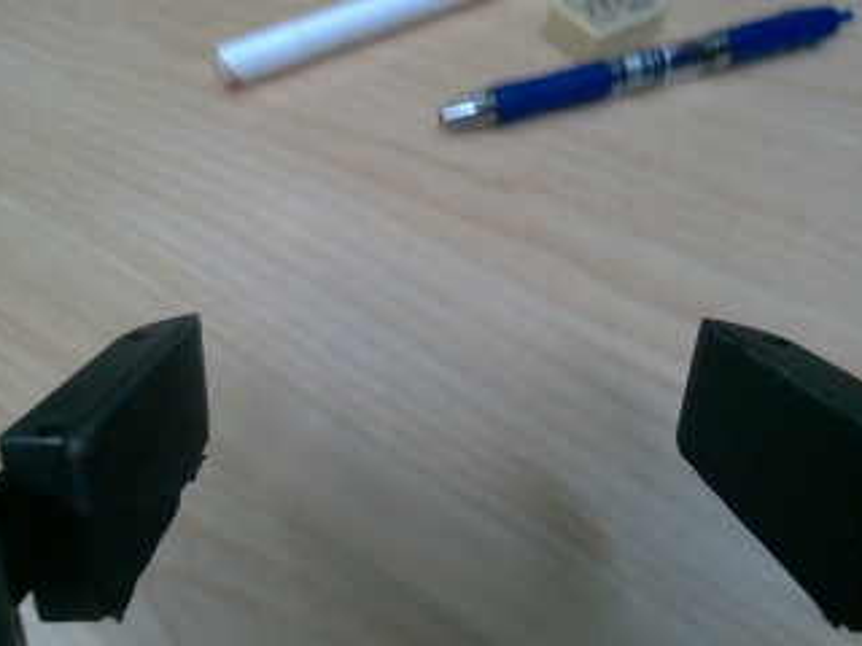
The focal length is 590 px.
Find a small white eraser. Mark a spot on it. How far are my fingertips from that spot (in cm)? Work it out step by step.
Where the fingertips would meet: pixel (430, 356), depth ≈ 11.2 cm
Small white eraser: pixel (593, 28), depth ≈ 18.5 cm
Ahead = object depth - fingertip depth = 18.5 - 11.2 = 7.3 cm
Right of the fingertips ≈ 5.8 cm
Down from the fingertips ≈ -10.0 cm
Straight-line distance = √(ahead² + right² + down²) = √(7.3² + 5.8² + (-10.0)²) = 13.7 cm
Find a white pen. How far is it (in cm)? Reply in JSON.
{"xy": [273, 49], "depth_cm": 18.5}
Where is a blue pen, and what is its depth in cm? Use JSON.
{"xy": [502, 103], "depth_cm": 17.1}
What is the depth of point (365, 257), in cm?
15.2
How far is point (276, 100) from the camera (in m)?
0.18
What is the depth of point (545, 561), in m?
0.11
